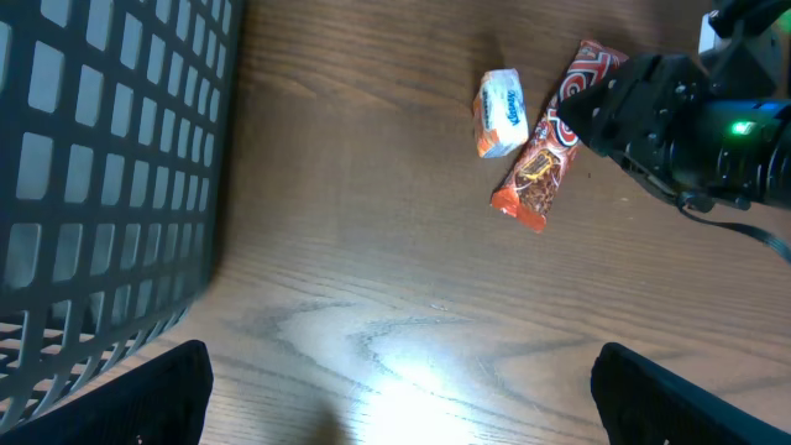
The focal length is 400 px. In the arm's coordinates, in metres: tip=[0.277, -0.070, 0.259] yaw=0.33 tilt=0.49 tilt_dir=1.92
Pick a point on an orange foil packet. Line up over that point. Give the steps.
Orange foil packet: pixel (523, 197)
Spot straight below the gripper: (399, 272)
Error right in the picture ≈ 0.110 m
Error up in the picture ≈ 0.067 m
Picture right, in the arm's axes = (cos(yaw), sin(yaw)) = (cos(0.33), sin(0.33)) = (0.946, 0.324)
Picture up, in the arm's axes = (-sin(yaw), cos(yaw)) = (-0.324, 0.946)
Move = error right × picture right + error up × picture up = 0.110 × (0.946, 0.324) + 0.067 × (-0.324, 0.946) = (0.082, 0.099) m
Target = tip + move = (0.277, -0.070) + (0.082, 0.099) = (0.359, 0.029) m
Distance to move = √(0.082² + 0.099²) = 0.129 m
Lined up before moving (within 0.02 m)? 0.129 ≥ 0.02, so no
